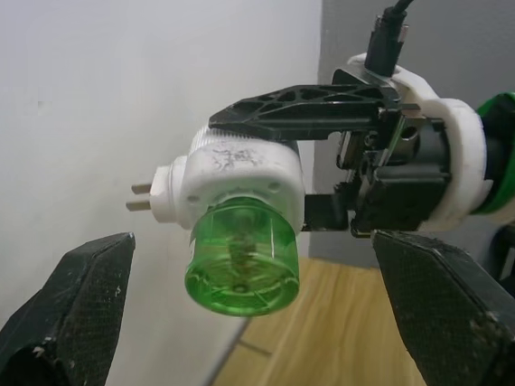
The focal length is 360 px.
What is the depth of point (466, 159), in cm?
13.1
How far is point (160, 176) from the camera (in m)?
0.133
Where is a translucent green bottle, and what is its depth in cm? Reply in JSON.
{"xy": [245, 257], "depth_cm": 10.6}
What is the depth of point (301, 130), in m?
0.126
